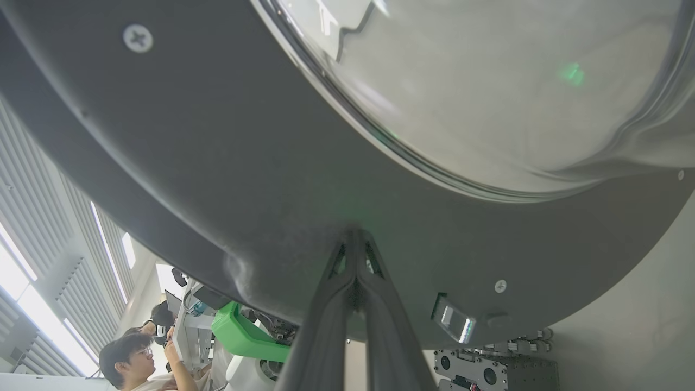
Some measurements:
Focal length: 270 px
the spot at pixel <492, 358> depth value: 0.373 m
